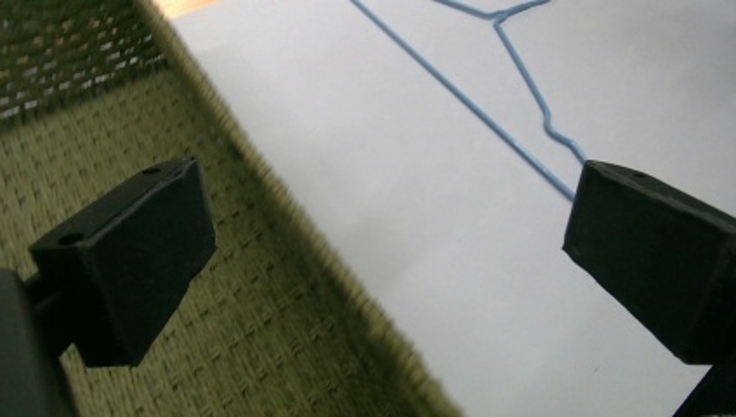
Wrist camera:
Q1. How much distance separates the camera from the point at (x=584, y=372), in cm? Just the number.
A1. 20.9

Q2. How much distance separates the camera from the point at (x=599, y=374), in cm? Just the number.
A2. 20.9

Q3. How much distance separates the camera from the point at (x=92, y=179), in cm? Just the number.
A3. 26.8

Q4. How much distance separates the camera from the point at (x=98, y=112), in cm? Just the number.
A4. 30.2

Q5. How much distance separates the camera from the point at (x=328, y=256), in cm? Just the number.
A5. 11.6

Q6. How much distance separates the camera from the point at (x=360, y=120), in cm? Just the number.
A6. 30.5

